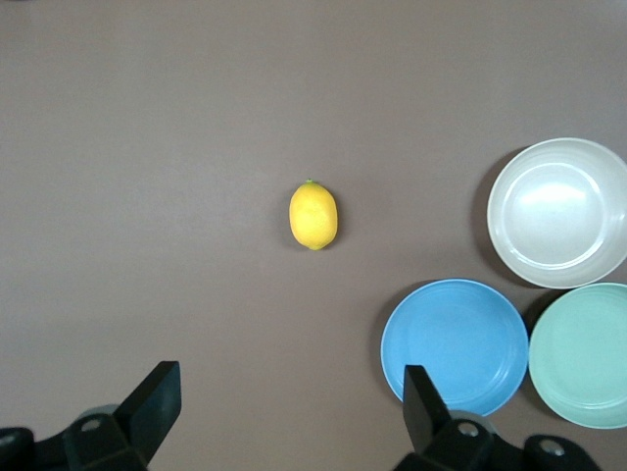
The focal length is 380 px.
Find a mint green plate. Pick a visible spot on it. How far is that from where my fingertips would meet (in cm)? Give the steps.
Where the fingertips would meet: at (292, 383), depth ≈ 16.4 cm
Mint green plate: at (579, 354), depth ≈ 51.6 cm
Ahead = object depth − fingertip depth = 51.6 − 16.4 = 35.2 cm
Right of the fingertips ≈ 37.1 cm
Down from the fingertips ≈ 9.5 cm
Straight-line distance = √(ahead² + right² + down²) = √(35.2² + 37.1² + 9.5²) = 52.0 cm
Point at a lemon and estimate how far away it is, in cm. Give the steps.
Location: (313, 214)
Edges: (313, 182), (313, 250)
Span in the image = 250 − 182 = 68 px
Actual span ≈ 9.0 cm
Distance = focal length × actual span / span in the image = 380 × 9.0 / 68 = 50.3 cm
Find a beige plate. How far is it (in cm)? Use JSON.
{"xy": [558, 212], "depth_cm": 51.1}
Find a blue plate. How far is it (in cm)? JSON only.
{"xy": [454, 343], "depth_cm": 52.5}
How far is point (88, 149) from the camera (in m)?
0.545
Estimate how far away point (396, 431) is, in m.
0.541
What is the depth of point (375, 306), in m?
0.536
